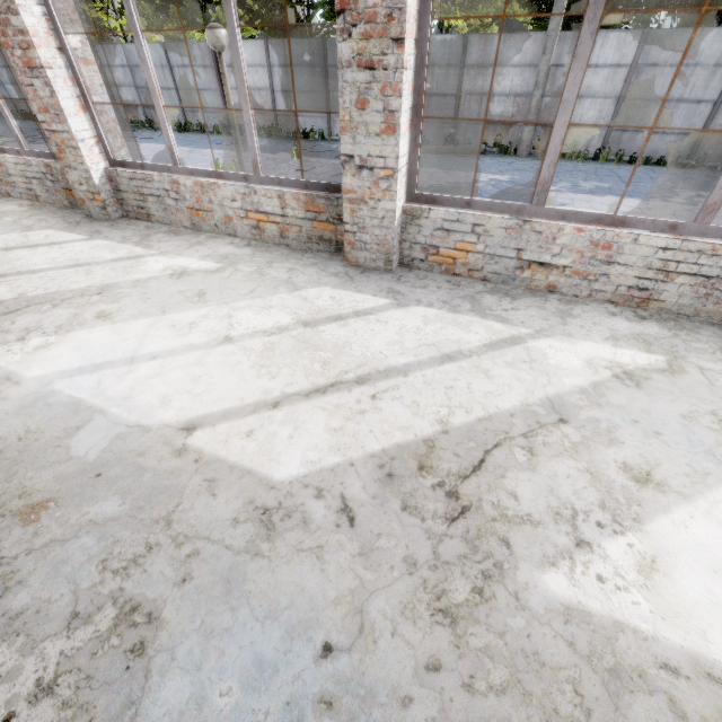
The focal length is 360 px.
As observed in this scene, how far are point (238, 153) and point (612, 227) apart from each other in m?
5.70

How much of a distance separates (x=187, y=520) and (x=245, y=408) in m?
0.81

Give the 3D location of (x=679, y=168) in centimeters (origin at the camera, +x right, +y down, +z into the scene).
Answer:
(1128, -681, 1277)

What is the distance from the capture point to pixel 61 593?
168cm

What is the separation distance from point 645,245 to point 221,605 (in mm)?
4101

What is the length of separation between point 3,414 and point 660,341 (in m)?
5.15

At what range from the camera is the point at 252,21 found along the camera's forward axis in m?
18.9

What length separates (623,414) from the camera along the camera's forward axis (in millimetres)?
2488

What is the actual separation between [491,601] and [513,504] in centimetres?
53

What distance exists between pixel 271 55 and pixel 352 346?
20053 mm

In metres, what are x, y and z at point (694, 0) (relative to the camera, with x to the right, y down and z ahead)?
(12.34, -13.35, 13.37)

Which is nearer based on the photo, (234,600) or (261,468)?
(234,600)

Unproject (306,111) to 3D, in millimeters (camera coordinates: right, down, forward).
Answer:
(-2671, -12200, 17625)

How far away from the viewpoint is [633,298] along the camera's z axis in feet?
11.4

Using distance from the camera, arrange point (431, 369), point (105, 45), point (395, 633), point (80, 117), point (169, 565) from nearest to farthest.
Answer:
1. point (395, 633)
2. point (169, 565)
3. point (431, 369)
4. point (80, 117)
5. point (105, 45)

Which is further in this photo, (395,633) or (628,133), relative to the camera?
(628,133)

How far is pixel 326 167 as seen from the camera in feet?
43.5

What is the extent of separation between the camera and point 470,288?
386 centimetres

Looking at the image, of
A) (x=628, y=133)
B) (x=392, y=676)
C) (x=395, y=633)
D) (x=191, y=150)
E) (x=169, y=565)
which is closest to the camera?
(x=392, y=676)

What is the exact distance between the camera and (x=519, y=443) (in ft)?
7.56

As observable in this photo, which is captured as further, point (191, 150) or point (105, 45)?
point (105, 45)

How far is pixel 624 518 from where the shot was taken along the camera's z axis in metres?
1.93

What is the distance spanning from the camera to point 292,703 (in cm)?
139
